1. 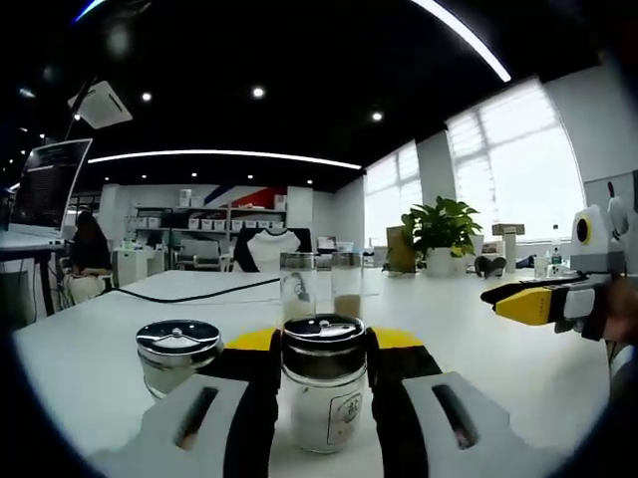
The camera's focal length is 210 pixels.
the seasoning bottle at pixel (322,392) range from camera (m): 0.086
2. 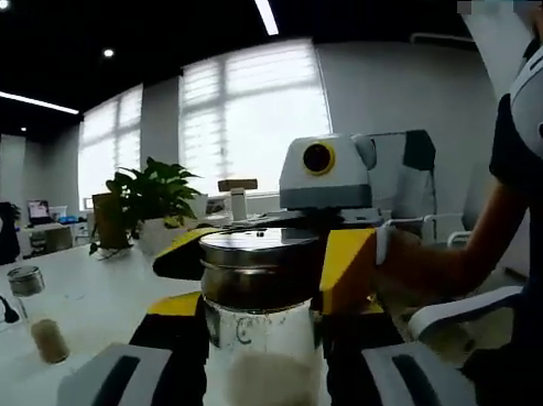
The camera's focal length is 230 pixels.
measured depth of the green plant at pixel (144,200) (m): 0.779
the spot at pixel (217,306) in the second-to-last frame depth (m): 0.392
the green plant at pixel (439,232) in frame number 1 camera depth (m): 0.829
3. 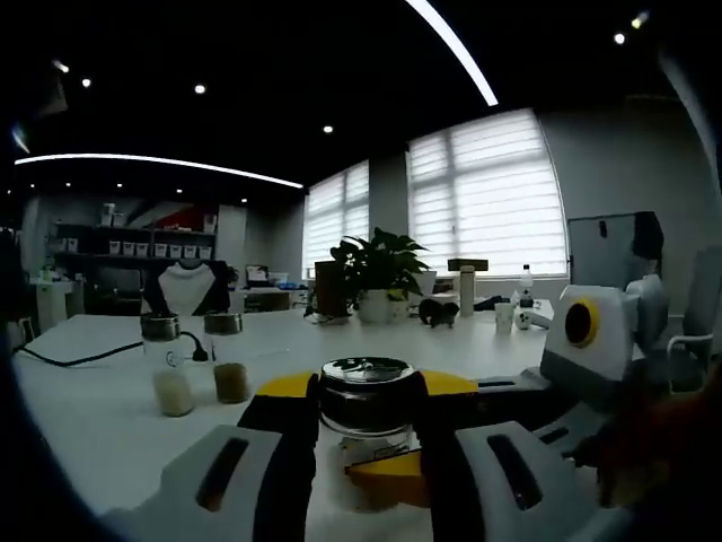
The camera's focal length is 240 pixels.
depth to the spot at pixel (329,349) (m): 0.543
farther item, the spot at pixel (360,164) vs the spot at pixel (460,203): spot at pixel (360,164)
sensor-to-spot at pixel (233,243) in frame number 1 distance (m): 4.663
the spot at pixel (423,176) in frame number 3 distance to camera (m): 2.634
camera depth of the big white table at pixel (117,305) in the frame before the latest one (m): 0.346
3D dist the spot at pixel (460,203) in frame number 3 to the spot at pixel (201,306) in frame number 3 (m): 2.404
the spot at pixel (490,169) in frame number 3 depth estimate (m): 2.057
